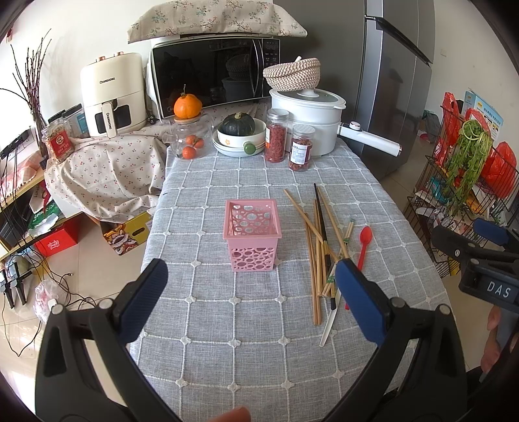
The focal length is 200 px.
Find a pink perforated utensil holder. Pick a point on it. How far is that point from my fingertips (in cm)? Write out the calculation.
Where the fingertips would meet: pixel (250, 256), depth ~ 13.1 cm
Pink perforated utensil holder: pixel (251, 224), depth ~ 33.5 cm
Ahead = object depth - fingertip depth = 33.5 - 13.1 = 20.4 cm
Right of the fingertips ~ 0.2 cm
Down from the fingertips ~ 0.0 cm
Straight-line distance = sqrt(ahead**2 + right**2 + down**2) = sqrt(20.4**2 + 0.2**2 + 0.0**2) = 20.4 cm
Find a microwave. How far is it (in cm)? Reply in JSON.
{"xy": [220, 69], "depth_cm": 53.5}
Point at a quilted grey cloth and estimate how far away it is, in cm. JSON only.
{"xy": [224, 340], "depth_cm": 23.4}
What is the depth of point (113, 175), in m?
0.547
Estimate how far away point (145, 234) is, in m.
0.710
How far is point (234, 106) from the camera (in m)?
0.675
